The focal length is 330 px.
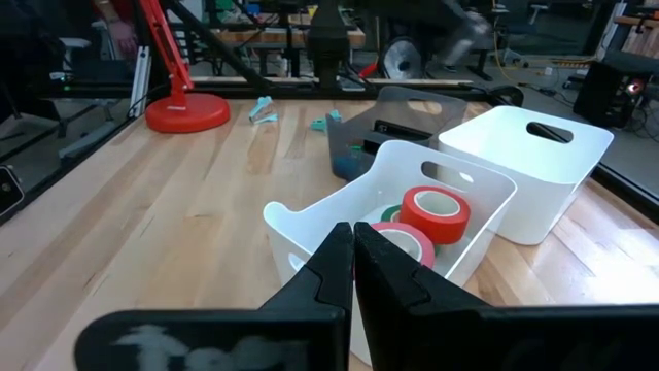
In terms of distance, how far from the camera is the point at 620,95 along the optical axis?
256.5cm

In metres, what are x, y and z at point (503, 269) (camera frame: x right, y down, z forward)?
(0.167, 0.079, 0.318)

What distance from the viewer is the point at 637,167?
2130mm

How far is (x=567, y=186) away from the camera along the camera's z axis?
29.4 centimetres

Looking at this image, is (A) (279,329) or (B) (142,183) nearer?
(A) (279,329)

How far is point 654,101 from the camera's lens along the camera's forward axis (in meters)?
2.582

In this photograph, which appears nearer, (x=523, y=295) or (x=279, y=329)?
(x=279, y=329)

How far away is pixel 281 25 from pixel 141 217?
4.941 ft

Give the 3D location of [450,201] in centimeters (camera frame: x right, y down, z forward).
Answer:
(11.2, 1.3, 30.5)

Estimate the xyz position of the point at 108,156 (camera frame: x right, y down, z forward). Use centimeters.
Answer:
(-32.6, -4.6, 49.3)

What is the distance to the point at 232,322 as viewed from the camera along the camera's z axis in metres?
0.034

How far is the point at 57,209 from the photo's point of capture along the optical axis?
37.8 centimetres

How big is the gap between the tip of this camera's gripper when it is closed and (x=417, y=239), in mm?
158

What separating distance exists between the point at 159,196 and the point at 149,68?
386 mm

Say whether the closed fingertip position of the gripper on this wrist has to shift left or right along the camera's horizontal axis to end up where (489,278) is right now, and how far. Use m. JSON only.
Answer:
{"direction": "right", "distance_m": 0.139}

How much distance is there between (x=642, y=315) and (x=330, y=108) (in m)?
0.677

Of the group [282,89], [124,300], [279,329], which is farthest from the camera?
[282,89]

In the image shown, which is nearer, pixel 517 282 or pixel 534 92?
pixel 517 282

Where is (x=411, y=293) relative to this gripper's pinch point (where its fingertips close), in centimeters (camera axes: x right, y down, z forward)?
(0.5, 0.2, -4.5)

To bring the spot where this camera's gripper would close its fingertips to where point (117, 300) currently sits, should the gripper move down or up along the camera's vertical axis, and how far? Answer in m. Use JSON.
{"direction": "down", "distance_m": 0.076}

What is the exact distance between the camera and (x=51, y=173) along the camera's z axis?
1.457 feet

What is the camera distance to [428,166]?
36.8 cm

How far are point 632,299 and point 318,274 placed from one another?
35.5 cm

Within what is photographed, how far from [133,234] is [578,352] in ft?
1.269

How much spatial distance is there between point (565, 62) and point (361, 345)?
4.974 metres

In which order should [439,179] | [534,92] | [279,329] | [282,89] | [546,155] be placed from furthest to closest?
1. [534,92]
2. [282,89]
3. [546,155]
4. [439,179]
5. [279,329]

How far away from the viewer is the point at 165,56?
58.5 centimetres
